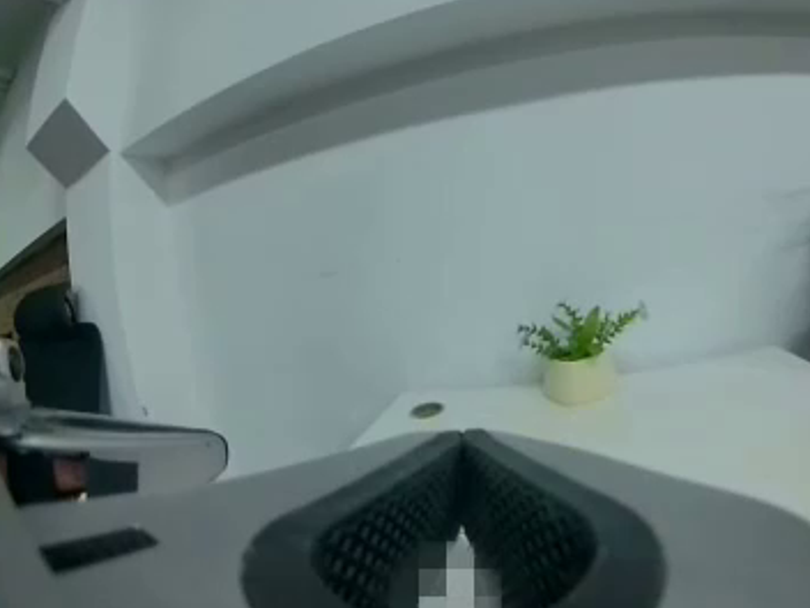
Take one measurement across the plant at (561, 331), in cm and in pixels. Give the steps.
Actual span ≈ 18.6 cm
Edges: (518, 331), (620, 331)
Span in pixels = 620 - 518 = 102 px
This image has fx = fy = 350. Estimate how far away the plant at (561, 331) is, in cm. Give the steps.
Depth = focal length × actual span / span in pixels = 350 × 18.6 / 102 = 63.8 cm
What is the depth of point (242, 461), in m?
0.886
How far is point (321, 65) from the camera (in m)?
0.667
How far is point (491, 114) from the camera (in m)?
0.695
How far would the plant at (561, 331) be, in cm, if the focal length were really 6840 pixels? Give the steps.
Depth = focal length × actual span / span in pixels = 6840 × 18.6 / 102 = 1247.3 cm
